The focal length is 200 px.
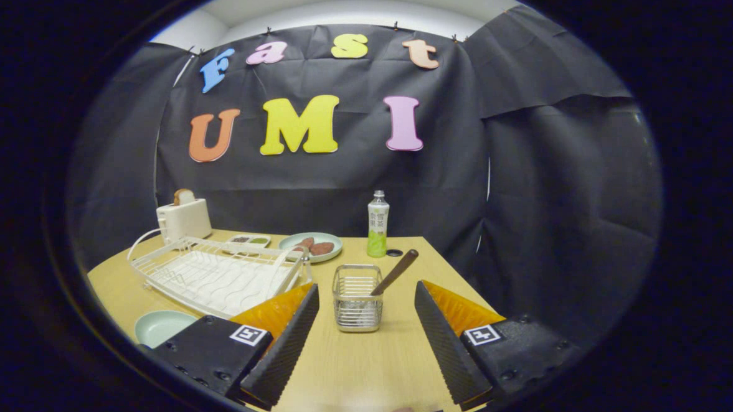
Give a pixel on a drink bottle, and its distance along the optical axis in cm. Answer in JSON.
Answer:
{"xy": [377, 224], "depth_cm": 56.9}

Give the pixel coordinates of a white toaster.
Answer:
(184, 218)

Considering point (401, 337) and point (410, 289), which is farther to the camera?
point (410, 289)

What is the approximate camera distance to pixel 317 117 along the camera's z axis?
2.574ft

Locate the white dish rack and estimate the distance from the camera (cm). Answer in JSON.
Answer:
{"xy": [217, 275], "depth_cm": 34.2}

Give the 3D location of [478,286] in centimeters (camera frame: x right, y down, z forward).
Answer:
(59.4, 49.2, 86.2)

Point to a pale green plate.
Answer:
(163, 327)

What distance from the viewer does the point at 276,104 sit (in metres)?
0.741

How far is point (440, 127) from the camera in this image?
841 mm

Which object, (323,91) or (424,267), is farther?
(323,91)

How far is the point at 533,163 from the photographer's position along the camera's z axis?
0.564 metres

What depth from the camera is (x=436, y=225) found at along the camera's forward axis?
2.975 feet

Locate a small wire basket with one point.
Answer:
(357, 298)

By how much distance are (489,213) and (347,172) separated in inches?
27.97

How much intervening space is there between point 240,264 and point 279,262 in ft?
0.771

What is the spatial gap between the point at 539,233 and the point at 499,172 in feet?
1.259

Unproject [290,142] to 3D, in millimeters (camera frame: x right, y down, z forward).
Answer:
(-330, -314, 789)

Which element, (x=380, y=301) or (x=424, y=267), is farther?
(x=424, y=267)

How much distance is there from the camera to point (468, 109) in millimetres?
804

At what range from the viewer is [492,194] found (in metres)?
0.827

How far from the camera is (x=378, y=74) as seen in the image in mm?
779

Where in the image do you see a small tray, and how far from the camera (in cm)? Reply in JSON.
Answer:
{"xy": [248, 241], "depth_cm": 62.0}

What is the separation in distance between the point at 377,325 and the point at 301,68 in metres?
1.151
